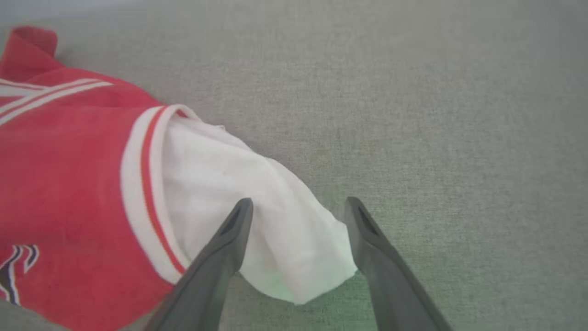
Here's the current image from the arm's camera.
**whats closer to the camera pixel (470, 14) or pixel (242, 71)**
Pixel (242, 71) is nearer the lens.

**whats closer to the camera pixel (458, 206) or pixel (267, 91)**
Pixel (458, 206) is nearer the lens.

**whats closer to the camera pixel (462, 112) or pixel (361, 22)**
Pixel (462, 112) is nearer the lens.

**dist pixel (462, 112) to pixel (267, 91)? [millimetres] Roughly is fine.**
approx 143 millimetres

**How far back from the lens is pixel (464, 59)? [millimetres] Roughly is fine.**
Close to 184 millimetres.

